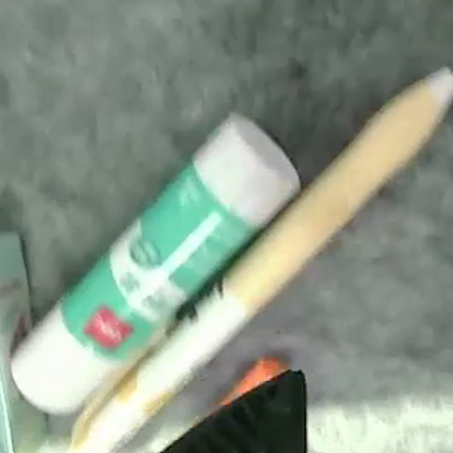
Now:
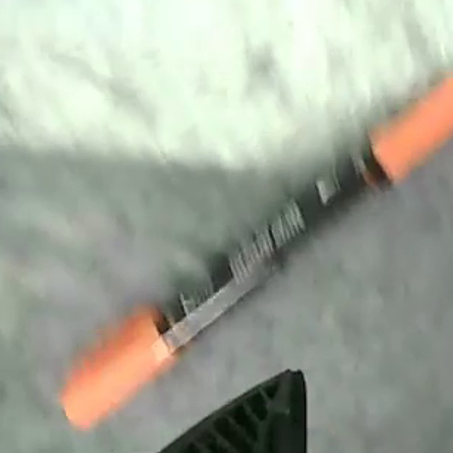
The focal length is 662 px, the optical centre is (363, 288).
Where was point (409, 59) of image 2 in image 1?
out of view
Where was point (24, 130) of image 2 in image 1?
out of view
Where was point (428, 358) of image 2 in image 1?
out of view
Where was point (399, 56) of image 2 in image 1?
out of view
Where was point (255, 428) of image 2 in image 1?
on the gripper
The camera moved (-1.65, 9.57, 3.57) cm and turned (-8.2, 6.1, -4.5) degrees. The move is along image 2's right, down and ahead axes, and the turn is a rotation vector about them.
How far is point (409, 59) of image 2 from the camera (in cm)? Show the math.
Same point in image 1: out of view, so can't triangulate
Estimated depth ≈ 15.9 cm
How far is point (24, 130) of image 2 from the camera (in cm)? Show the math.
Same point in image 1: out of view, so can't triangulate
Estimated depth ≈ 16.5 cm
